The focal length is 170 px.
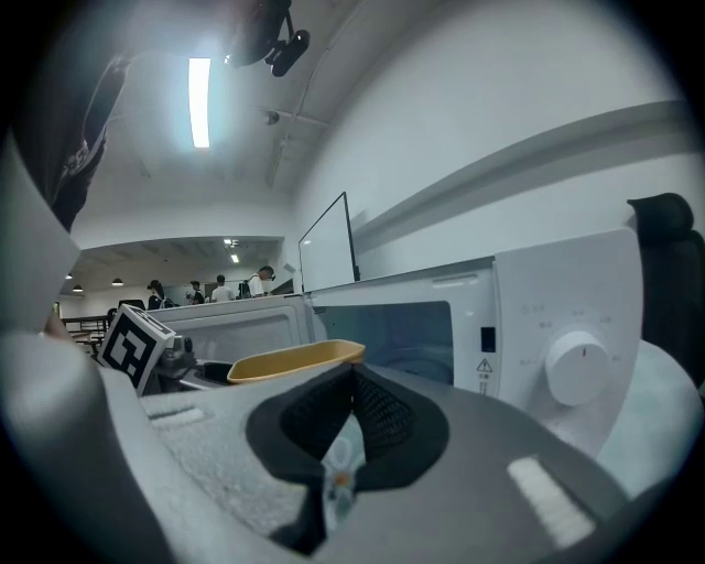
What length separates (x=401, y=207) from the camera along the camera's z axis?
1003 mm

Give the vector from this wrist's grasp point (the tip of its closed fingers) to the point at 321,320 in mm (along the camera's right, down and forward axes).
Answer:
(-65, 34, 257)

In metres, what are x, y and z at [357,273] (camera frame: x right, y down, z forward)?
(0.030, -0.053, 1.123)

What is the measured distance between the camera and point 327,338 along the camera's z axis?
0.371 m

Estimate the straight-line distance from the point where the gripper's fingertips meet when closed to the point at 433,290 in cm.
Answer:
10.6

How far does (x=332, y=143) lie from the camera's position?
1.576 m

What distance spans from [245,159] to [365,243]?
96.23 inches

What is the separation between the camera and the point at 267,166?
2.283 metres

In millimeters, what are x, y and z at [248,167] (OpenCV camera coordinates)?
(-1745, -1898, 2183)

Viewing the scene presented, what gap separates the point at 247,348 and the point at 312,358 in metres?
0.140

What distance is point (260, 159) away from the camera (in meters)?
2.074

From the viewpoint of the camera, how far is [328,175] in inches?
65.90

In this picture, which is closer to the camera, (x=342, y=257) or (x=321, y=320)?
(x=321, y=320)

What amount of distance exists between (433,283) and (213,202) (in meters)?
3.426

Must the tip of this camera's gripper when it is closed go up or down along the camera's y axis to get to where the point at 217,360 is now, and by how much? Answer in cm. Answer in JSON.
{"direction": "down", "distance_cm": 9.9}

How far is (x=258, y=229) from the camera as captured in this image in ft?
8.385

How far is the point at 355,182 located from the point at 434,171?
2.471 feet

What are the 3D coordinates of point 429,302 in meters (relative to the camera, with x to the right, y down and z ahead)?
(0.076, 0.021, 0.156)

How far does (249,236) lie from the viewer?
2.493 meters

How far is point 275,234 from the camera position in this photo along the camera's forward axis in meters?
2.708

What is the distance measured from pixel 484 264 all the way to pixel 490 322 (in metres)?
0.048

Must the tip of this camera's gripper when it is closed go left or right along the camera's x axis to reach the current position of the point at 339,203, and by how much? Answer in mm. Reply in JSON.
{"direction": "left", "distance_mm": 94}

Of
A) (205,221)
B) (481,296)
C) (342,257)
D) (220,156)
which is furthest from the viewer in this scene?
(205,221)

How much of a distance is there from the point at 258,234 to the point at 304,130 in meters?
1.757

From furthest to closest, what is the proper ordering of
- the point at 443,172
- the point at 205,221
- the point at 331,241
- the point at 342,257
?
the point at 205,221
the point at 331,241
the point at 342,257
the point at 443,172

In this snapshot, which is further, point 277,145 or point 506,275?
point 277,145

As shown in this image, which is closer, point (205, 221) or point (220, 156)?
point (220, 156)
